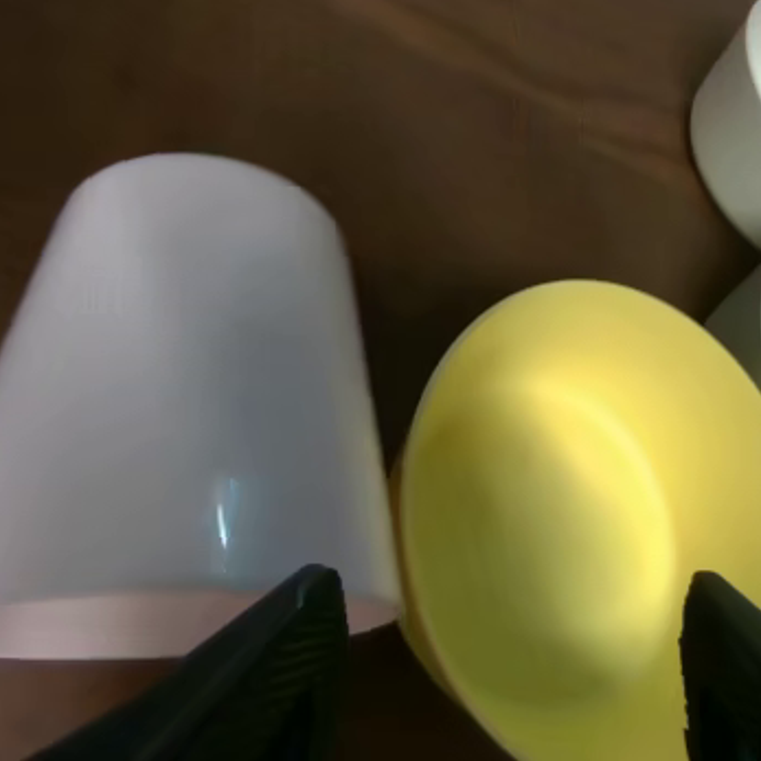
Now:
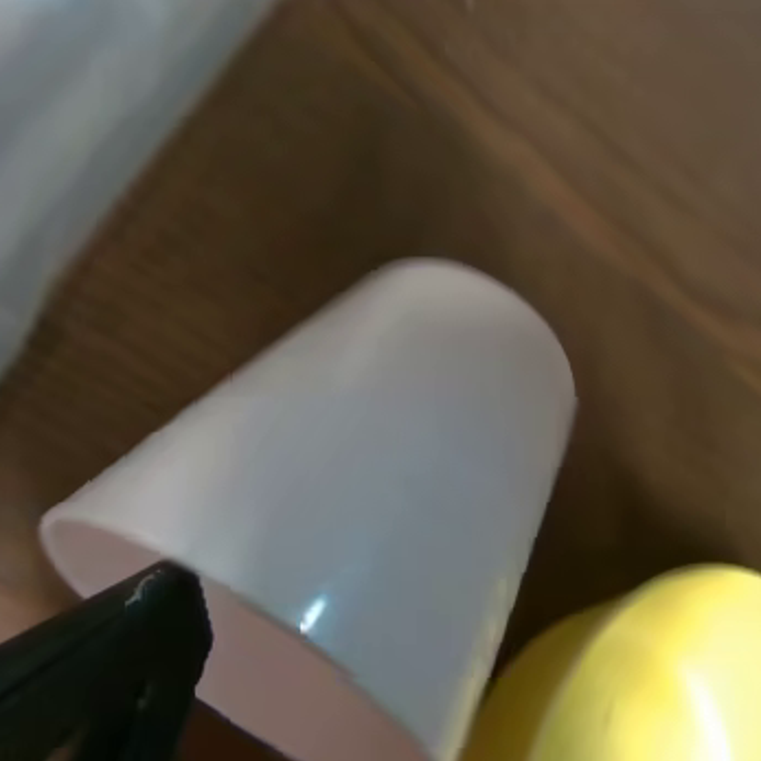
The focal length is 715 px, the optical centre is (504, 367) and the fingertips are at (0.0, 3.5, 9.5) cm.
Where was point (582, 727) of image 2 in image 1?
[506, 472]
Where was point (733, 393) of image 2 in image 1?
[595, 168]
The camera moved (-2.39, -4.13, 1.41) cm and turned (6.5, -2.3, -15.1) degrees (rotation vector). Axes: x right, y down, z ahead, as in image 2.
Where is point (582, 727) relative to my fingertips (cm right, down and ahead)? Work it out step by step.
Same point in image 1: (506, 472)
Lens distortion: small
Without the rotation = (506, 472) rotated by (-6.5, 2.3, 15.1) degrees = (496, 556)
Parallax in y = 556 − 727 = -171 px
Pixels from centre = 556 − 367 = 189 px
Depth = (focal length × move down − pixels from centre × move ahead) / parallax = (715 × (-4.13) − 189 × 1.41) / (-171) = (-2952.95 − 266.49) / (-171) = -3219.44 / (-171) = 18.8 cm
Right of the camera = (x − centre x) × depth / focal length = (582 − 504) × 18.8 / 715 = 2.1 cm
Down from the camera = (y − centre y) × depth / focal length = (727 − 367) × 18.8 / 715 = 9.5 cm
Offset = (right, down, depth) − fingertips = (2.1, 9.5, 18.8) − (0.0, 3.5, 9.5) = (2.1, 6.0, 9.3) cm
If I closed now, would that point be between the fingertips? no
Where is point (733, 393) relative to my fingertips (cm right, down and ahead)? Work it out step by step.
Same point in image 1: (595, 168)
Lens distortion: small
Without the rotation = (595, 168) rotated by (-6.5, 2.3, 15.1) degrees = (659, 285)
Parallax in y = 285 − 393 = -108 px
Pixels from centre = 285 − 367 = -82 px
Depth = (focal length × move down − pixels from centre × move ahead) / parallax = (715 × (-4.13) − (-82) × 1.41) / (-108) = (-2952.95 − (-115.62)) / (-108) = -2837.33 / (-108) = 26.3 cm
Right of the camera = (x − centre x) × depth / focal length = (733 − 504) × 26.3 / 715 = 8.4 cm
Down from the camera = (y − centre y) × depth / focal length = (393 − 367) × 26.3 / 715 = 1.0 cm
Offset = (right, down, depth) − fingertips = (8.4, 1.0, 26.3) − (0.0, 3.5, 9.5) = (8.4, -2.5, 16.8) cm
If I closed now, would that point be between the fingertips? no
